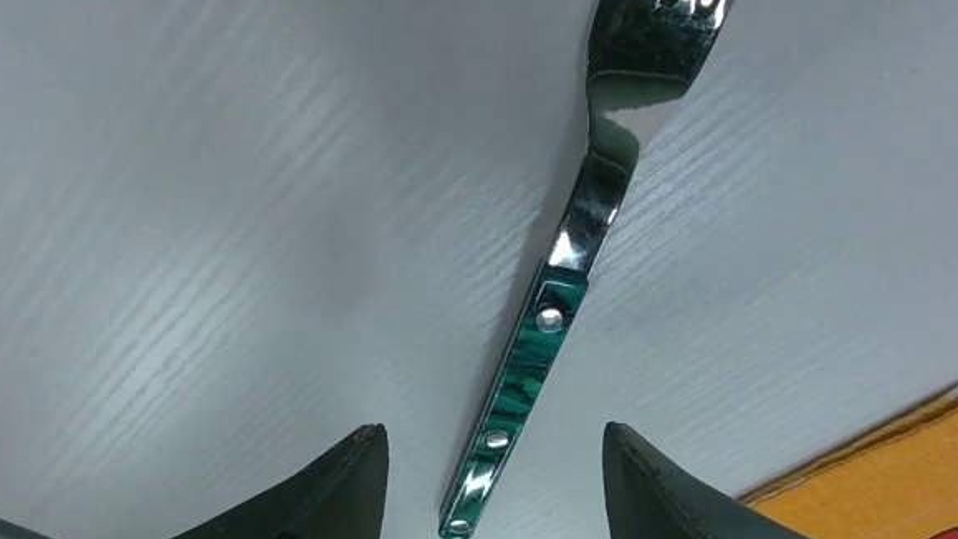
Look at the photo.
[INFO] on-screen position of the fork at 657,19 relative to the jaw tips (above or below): above
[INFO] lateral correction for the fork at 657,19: right
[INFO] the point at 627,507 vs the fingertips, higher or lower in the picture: lower
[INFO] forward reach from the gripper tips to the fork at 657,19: 0.040 m
